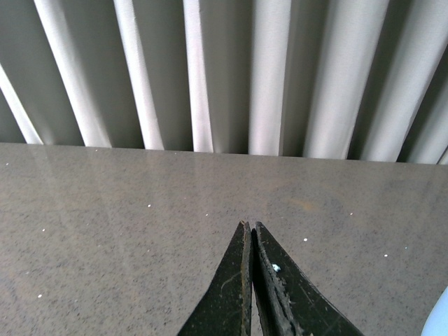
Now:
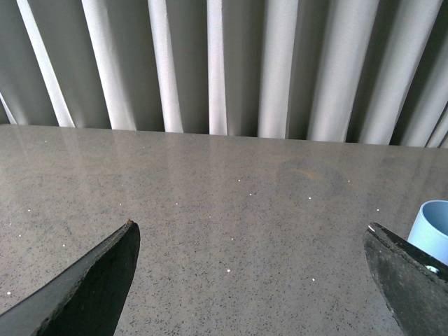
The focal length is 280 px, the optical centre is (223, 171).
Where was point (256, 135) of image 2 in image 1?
[247, 151]
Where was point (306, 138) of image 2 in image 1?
[302, 154]
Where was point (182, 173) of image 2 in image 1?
[158, 206]
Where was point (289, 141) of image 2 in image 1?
[283, 158]
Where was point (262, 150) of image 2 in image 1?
[252, 172]
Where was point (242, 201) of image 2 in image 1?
[225, 247]
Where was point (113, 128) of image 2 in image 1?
[86, 145]
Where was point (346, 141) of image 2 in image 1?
[348, 157]
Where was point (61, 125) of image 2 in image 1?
[28, 142]
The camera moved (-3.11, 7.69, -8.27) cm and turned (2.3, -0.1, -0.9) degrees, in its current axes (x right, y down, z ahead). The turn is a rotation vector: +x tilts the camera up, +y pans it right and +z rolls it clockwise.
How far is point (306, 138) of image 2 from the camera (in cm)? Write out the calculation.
Same point in image 1: (302, 154)
Lens distortion: small
Corrected for the turn = (302, 154) rotated by (-2.3, 0.1, 0.9) degrees = (303, 166)
Parallax in y = 166 − 138 = 28 px
Pixels from centre = 166 − 171 = -5 px
Depth = (focal length × move down − pixels from centre × move ahead) / parallax = (280 × 7.69 − (-5) × (-8.27)) / 28 = (2153.2 − 41.35) / 28 = 2111.85 / 28 = 75.4 cm
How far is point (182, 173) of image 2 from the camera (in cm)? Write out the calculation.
Same point in image 1: (158, 206)
Lens distortion: small
Corrected for the turn = (158, 206) rotated by (-2.3, 0.1, 0.9) degrees = (158, 216)
Parallax in y = 216 − 173 = 43 px
Pixels from centre = 216 − 171 = 45 px
Depth = (focal length × move down − pixels from centre × move ahead) / parallax = (280 × 7.69 − 45 × (-8.27)) / 43 = (2153.2 − (-372.15)) / 43 = 2525.35 / 43 = 58.7 cm
